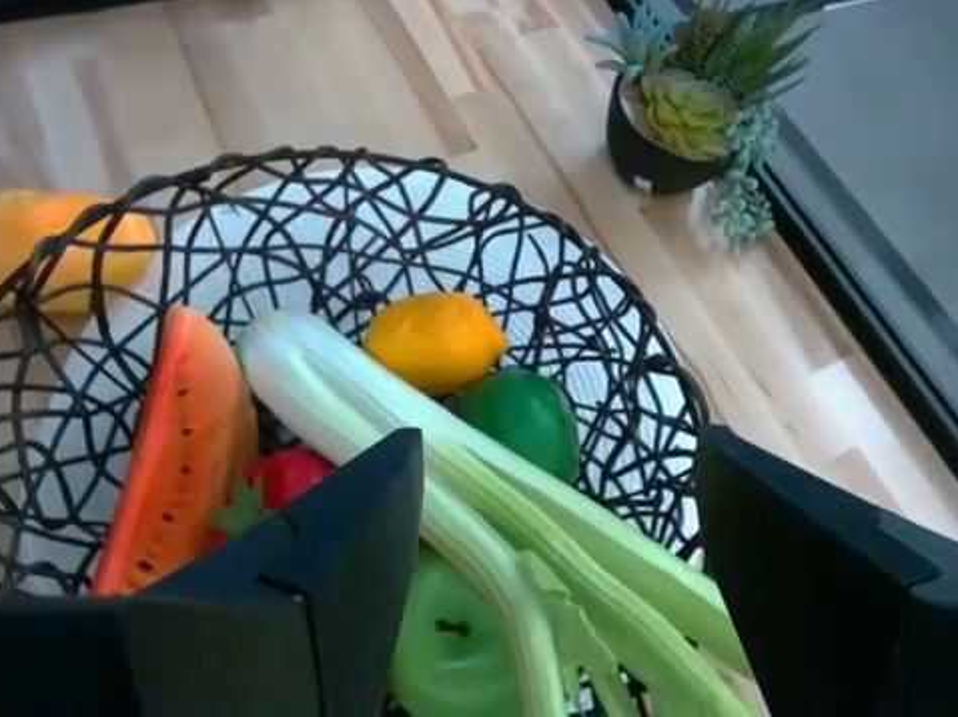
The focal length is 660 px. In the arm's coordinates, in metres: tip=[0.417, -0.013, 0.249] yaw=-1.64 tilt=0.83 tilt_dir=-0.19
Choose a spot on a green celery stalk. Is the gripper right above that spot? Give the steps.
Green celery stalk: pixel (536, 527)
Where the gripper would land: (486, 586)
Offset right in the picture ~ 0.018 m
Offset up in the picture ~ 0.020 m
Picture right, in the arm's axes = (cos(yaw), sin(yaw)) = (cos(-1.64), sin(-1.64)) = (-0.069, -0.998)
Picture up, in the arm's axes = (-sin(yaw), cos(yaw)) = (0.998, -0.069)
Move = offset right * picture right + offset up * picture up = 0.018 * (-0.069, -0.998) + 0.020 * (0.998, -0.069) = (0.019, -0.019) m
Target = tip + move = (0.417, -0.013) + (0.019, -0.019) = (0.436, -0.032) m
Length of the move = sqrt(0.019**2 + (-0.019)**2) = 0.027 m
Lined up (within 0.02 m)? 0.027 >= 0.02, so no
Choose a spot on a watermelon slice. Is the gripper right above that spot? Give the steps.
Watermelon slice: pixel (175, 467)
Where the gripper would land: (486, 586)
Offset right in the picture ~ -0.130 m
Offset up in the picture ~ 0.048 m
Picture right, in the arm's axes = (cos(yaw), sin(yaw)) = (cos(-1.64), sin(-1.64)) = (-0.069, -0.998)
Picture up, in the arm's axes = (-sin(yaw), cos(yaw)) = (0.998, -0.069)
Move = offset right * picture right + offset up * picture up = -0.130 * (-0.069, -0.998) + 0.048 * (0.998, -0.069) = (0.057, 0.126) m
Target = tip + move = (0.417, -0.013) + (0.057, 0.126) = (0.474, 0.113) m
Length of the move = sqrt(0.057**2 + 0.126**2) = 0.138 m
Lined up (within 0.02 m)? 0.138 >= 0.02, so no
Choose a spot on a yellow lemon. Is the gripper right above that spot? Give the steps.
Yellow lemon: pixel (435, 339)
Where the gripper would land: (486, 586)
Offset right in the picture ~ -0.024 m
Offset up in the picture ~ 0.126 m
Picture right, in the arm's axes = (cos(yaw), sin(yaw)) = (cos(-1.64), sin(-1.64)) = (-0.069, -0.998)
Picture up, in the arm's axes = (-sin(yaw), cos(yaw)) = (0.998, -0.069)
Move = offset right * picture right + offset up * picture up = -0.024 * (-0.069, -0.998) + 0.126 * (0.998, -0.069) = (0.127, 0.015) m
Target = tip + move = (0.417, -0.013) + (0.127, 0.015) = (0.544, 0.002) m
Length of the move = sqrt(0.127**2 + 0.015**2) = 0.128 m
Lined up (within 0.02 m)? 0.128 >= 0.02, so no
